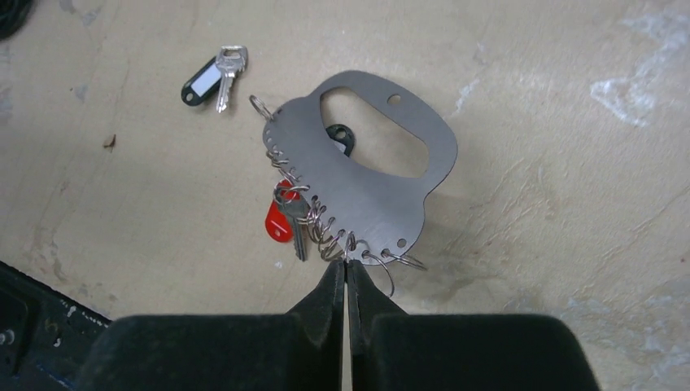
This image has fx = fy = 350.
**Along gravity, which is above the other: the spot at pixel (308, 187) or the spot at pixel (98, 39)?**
The spot at pixel (308, 187) is higher.

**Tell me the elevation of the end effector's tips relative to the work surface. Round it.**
The tips are 0.08 m up.

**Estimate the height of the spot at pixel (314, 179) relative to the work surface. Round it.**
It's 0.03 m up.

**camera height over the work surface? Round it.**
The camera is at 0.22 m.

